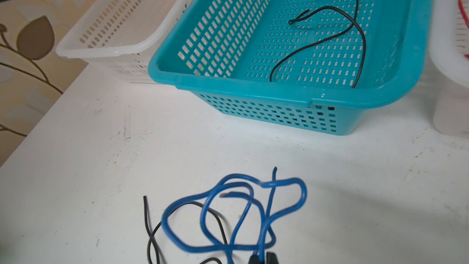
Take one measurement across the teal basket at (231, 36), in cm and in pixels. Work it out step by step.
Actual size: about 25.7 cm
Edge pixels: (150, 60), (423, 60)
Size in pixels = 423 - 150 = 273 px
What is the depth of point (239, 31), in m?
0.320
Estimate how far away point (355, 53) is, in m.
0.271
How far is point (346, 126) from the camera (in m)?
0.199
